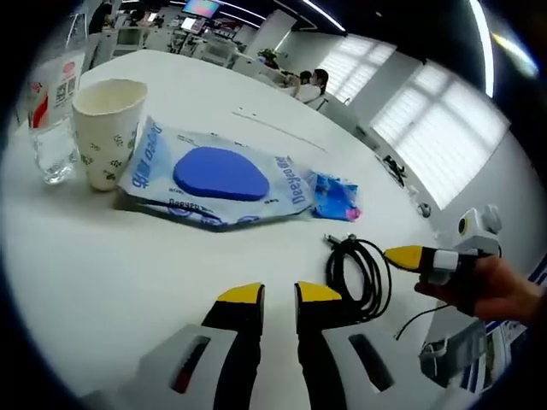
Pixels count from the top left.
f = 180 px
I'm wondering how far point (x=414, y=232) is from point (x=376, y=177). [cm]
around 29.9 cm
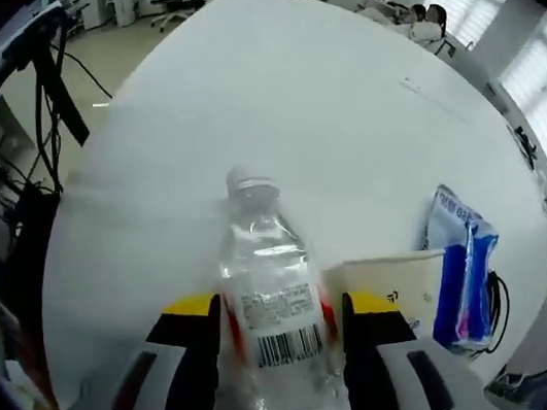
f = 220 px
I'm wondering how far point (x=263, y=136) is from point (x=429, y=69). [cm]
around 66.7 cm
